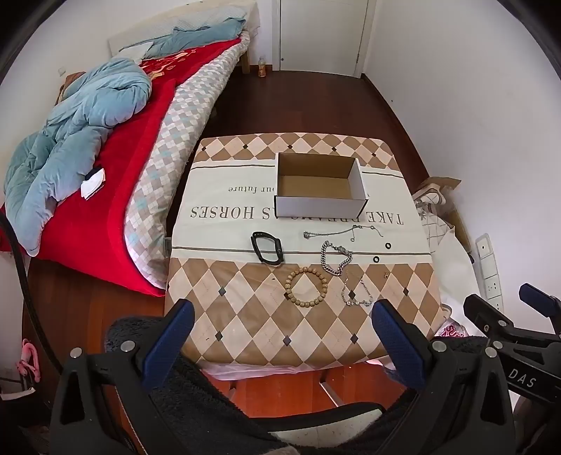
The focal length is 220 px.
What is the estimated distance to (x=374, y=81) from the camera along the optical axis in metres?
1.49

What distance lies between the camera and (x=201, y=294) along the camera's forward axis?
36.7 cm

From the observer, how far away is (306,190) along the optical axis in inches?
18.54

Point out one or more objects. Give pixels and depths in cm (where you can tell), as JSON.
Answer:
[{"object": "closed door", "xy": [323, 31]}, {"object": "diamond-patterned cloth", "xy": [245, 315], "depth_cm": 35.4}, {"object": "empty open cardboard box", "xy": [320, 187], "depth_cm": 47.6}, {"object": "fine silver bracelet", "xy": [357, 292]}, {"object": "wooden bead bracelet", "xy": [306, 286]}, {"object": "black fitness band", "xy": [267, 245]}]

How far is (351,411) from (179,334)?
407 mm

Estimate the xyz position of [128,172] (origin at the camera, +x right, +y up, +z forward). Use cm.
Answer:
(-39.9, 16.8, 43.7)

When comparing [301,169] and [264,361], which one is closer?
[264,361]

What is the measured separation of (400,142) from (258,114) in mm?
1021

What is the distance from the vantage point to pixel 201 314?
0.35 meters

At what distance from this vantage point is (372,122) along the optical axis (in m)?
1.33

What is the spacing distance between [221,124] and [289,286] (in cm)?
129.5

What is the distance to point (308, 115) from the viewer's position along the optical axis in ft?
4.33

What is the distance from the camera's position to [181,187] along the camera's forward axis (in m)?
0.59

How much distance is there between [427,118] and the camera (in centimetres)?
91.7

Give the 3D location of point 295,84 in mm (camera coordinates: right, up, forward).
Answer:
(119, 1368, 1561)

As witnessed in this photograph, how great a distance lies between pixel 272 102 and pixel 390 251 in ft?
4.84

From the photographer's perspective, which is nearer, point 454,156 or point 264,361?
point 264,361

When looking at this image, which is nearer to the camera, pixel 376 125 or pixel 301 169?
pixel 301 169
